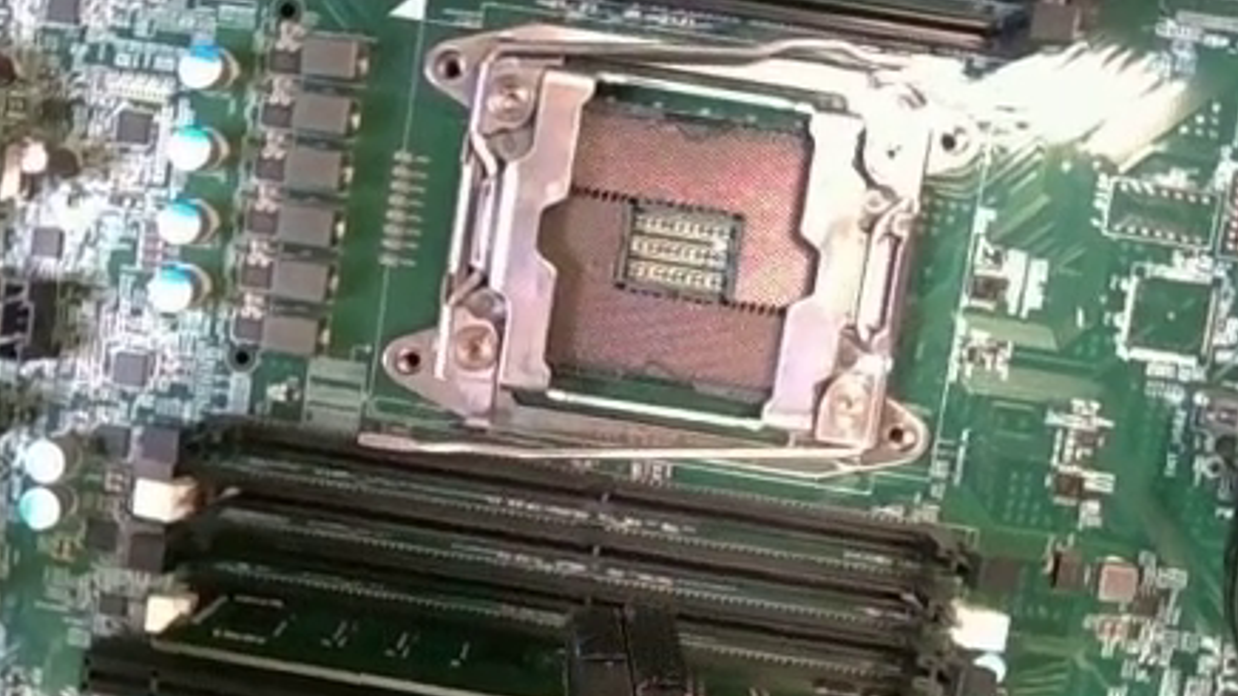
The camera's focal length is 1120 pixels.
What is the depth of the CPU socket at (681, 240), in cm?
20.8
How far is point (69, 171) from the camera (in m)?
0.212
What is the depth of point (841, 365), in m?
0.207
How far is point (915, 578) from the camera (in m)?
0.207
